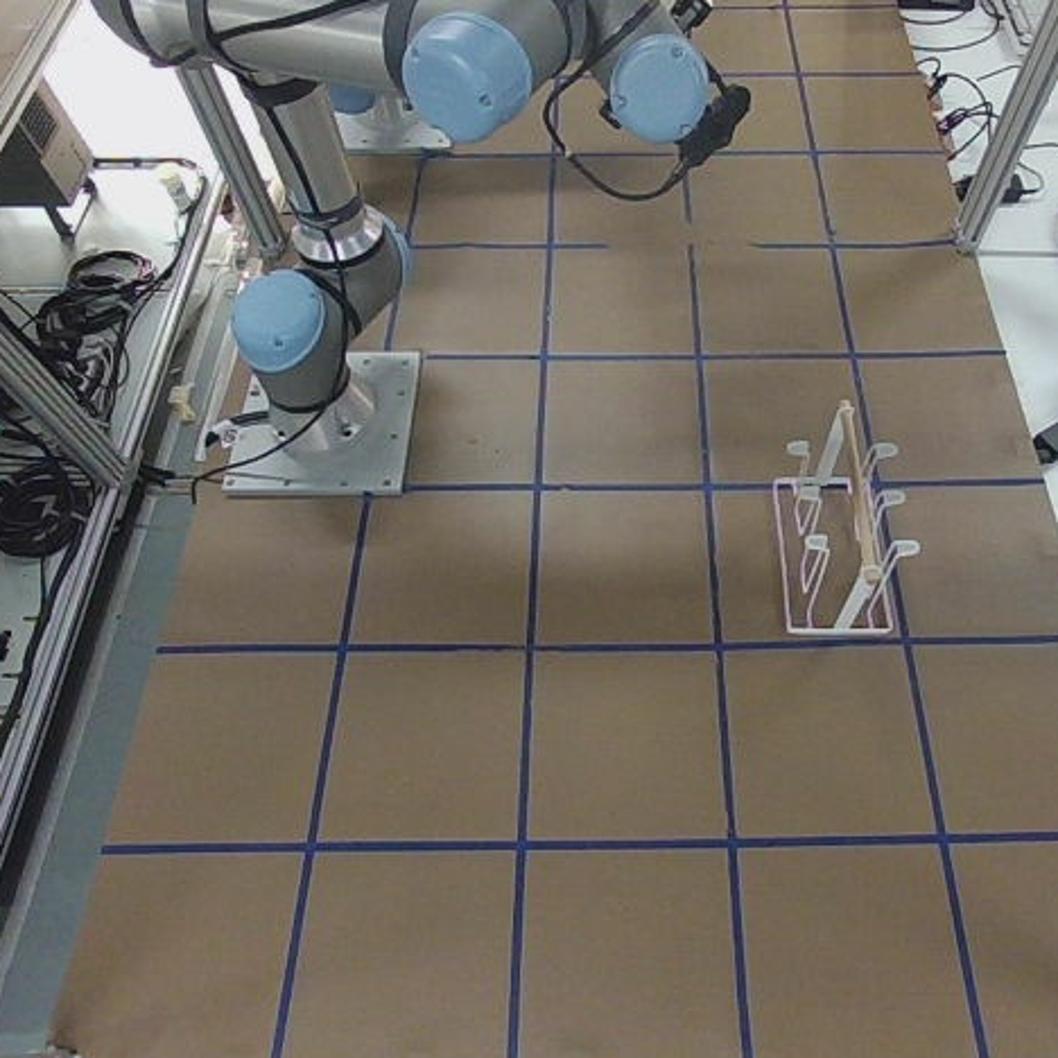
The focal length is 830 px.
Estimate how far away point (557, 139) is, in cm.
156.2
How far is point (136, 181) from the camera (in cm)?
249.5
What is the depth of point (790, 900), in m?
0.913
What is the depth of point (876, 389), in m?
1.263
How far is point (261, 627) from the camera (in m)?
1.077
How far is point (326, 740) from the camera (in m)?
1.006
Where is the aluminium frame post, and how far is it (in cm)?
(1047, 59), 112.5 cm
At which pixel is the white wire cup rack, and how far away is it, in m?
(835, 564), 1.116 m
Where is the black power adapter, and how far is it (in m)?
(1056, 439), 1.282 m
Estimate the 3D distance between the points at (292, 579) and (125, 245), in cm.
178.6
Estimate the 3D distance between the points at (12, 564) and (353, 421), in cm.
122.2
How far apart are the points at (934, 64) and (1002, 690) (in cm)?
140.5
